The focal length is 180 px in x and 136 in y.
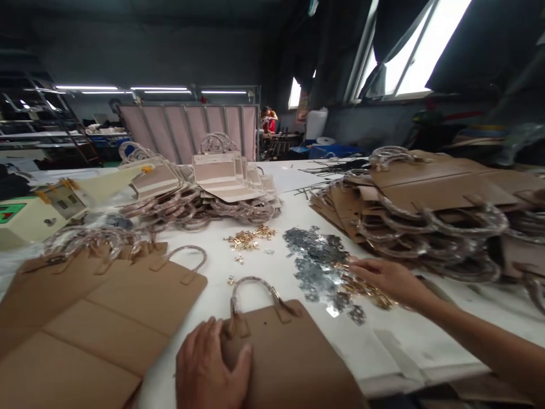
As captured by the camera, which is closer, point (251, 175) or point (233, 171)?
point (233, 171)

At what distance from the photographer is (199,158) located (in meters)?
0.693

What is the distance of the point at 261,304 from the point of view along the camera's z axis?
15.19 inches

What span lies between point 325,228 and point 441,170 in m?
0.420

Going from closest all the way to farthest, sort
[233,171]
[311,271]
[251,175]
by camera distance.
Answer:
[311,271] < [233,171] < [251,175]

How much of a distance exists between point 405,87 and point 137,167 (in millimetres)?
3359

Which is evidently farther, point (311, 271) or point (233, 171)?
point (233, 171)

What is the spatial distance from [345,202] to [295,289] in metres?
0.466

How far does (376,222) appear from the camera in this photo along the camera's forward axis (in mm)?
558

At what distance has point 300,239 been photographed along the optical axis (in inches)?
24.32

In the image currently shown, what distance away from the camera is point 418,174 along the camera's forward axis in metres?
0.629

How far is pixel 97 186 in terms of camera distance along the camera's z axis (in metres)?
0.704

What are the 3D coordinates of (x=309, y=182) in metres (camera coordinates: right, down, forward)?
(0.230, -0.186, 1.163)

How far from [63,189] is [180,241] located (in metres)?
0.551

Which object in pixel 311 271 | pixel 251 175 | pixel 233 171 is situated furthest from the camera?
pixel 251 175

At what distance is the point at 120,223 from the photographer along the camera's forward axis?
579mm

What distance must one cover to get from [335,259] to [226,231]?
1.230ft

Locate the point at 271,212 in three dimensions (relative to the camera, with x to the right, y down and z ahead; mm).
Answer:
(-5, 40, 642)

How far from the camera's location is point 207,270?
1.537 ft

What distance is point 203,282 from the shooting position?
42.6 centimetres

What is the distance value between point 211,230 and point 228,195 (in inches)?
7.21

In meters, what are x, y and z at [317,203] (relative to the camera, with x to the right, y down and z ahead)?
(0.203, -0.003, 0.850)
